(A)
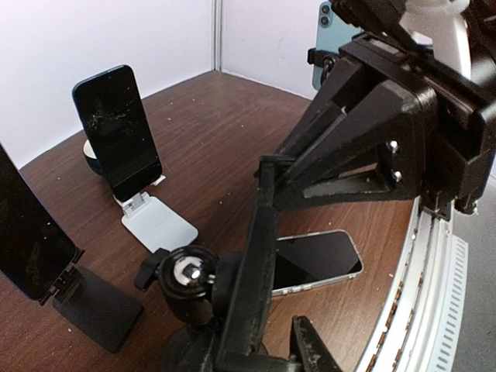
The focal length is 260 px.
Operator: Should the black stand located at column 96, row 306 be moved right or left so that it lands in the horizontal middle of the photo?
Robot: right
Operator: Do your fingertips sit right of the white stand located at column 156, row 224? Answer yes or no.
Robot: yes
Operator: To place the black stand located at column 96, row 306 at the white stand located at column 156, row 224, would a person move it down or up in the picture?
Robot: up
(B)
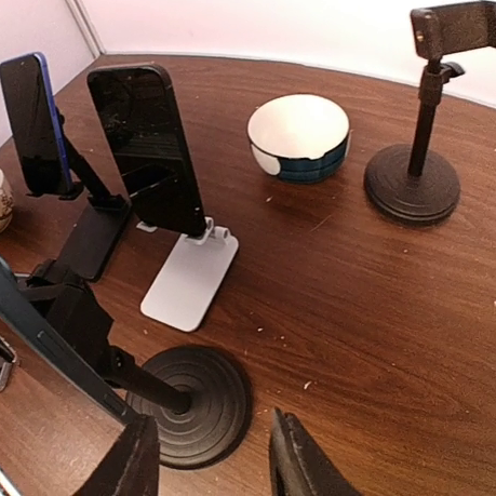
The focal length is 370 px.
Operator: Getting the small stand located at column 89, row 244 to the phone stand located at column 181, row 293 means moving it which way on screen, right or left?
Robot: right
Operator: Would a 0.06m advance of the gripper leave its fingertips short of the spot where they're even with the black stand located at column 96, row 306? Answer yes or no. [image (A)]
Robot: yes
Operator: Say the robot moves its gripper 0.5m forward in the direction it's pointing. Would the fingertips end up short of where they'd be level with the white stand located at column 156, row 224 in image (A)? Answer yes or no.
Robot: no
